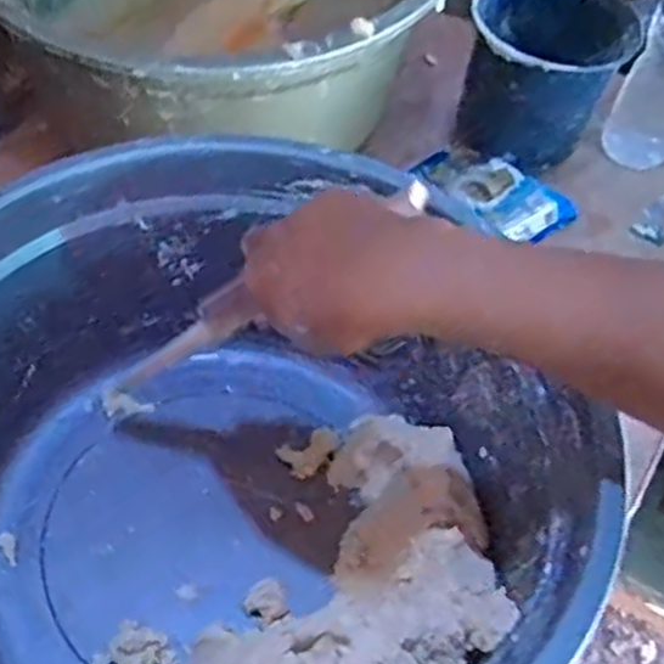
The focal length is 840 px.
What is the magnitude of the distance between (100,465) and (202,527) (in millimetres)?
94

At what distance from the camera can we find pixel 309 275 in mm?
417

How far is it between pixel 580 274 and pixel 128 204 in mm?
315

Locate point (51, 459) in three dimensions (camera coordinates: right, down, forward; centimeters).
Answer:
(-21.3, 9.7, 60.8)

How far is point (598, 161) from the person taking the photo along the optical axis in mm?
884

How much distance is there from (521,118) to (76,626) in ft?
1.920

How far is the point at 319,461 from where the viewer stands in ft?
2.030

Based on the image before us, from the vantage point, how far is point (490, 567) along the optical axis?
51.6 cm

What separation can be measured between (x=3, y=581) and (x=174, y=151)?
0.311 meters

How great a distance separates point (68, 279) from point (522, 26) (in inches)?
19.23

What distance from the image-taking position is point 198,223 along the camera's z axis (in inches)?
23.70

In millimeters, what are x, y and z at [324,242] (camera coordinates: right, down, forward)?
(-6, -40, 413)

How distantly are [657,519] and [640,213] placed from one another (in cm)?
33.5

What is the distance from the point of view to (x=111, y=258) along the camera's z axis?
597 millimetres

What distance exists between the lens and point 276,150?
22.53 inches

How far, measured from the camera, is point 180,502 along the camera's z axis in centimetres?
60.2

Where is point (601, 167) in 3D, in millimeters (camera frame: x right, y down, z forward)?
(250, -149, 863)

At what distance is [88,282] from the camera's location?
23.59 inches
